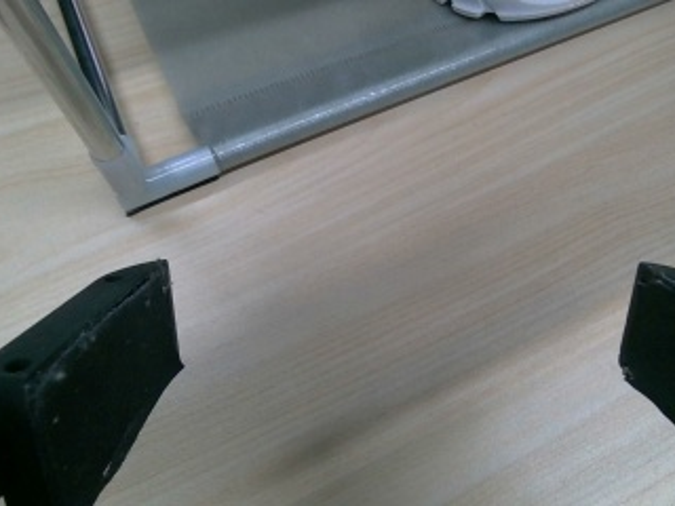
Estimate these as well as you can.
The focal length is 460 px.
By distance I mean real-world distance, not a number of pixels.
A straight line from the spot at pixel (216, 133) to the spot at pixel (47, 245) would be 70mm long.
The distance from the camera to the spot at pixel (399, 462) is 130mm.
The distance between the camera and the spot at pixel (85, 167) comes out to 175mm.
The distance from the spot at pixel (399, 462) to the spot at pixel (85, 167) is 152mm.
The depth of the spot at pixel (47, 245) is 162mm.
